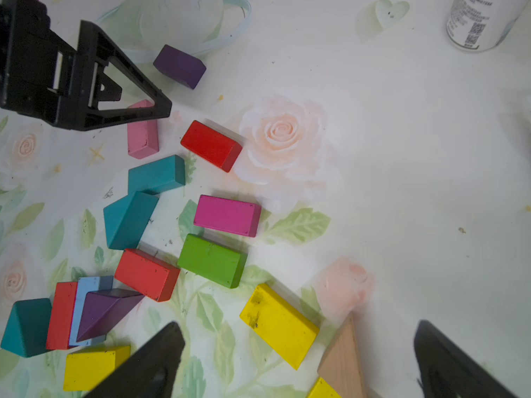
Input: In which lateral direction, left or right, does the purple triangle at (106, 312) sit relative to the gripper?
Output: left
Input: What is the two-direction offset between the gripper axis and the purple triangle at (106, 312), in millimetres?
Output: 177 to the left; 96 down
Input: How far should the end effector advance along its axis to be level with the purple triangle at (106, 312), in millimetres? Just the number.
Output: 85
